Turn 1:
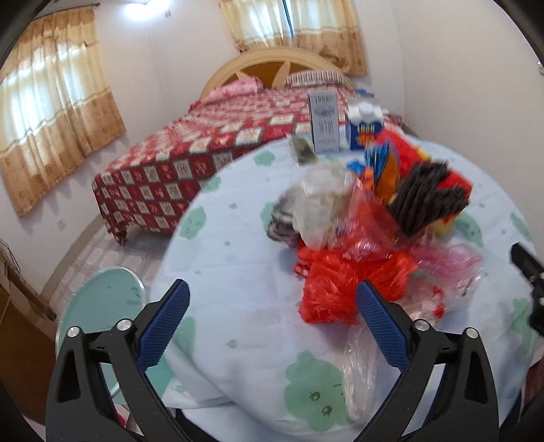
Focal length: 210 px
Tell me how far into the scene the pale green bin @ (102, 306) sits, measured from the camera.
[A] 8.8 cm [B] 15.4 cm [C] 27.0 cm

C

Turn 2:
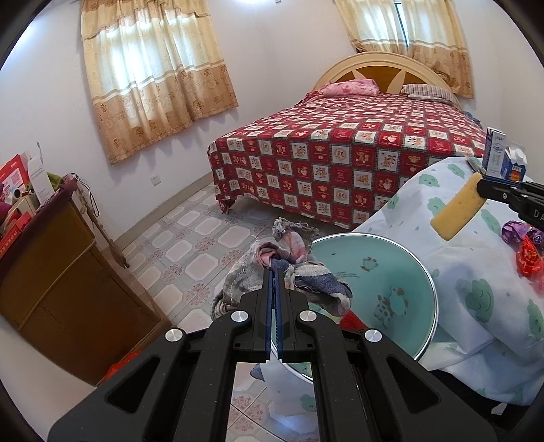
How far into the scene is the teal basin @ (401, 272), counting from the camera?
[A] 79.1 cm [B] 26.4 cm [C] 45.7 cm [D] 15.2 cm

B

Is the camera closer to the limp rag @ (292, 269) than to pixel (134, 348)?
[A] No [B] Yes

B

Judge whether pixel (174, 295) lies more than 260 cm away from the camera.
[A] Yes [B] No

B

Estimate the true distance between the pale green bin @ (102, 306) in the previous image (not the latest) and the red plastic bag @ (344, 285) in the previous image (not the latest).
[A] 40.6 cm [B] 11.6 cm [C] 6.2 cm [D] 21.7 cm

A

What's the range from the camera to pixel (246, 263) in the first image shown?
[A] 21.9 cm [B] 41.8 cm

A

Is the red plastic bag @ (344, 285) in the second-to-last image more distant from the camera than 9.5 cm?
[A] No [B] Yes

B

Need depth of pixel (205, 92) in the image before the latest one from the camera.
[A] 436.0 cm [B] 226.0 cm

B

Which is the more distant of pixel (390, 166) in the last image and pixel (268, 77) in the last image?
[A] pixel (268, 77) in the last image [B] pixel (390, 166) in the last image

A

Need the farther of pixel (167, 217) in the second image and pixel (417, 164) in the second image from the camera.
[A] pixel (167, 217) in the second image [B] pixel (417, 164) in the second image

A

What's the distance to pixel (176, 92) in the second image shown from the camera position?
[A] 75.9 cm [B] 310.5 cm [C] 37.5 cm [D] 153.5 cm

D

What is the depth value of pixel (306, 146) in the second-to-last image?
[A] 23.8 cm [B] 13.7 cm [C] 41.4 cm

C

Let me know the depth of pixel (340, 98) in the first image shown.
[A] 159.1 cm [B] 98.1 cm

B

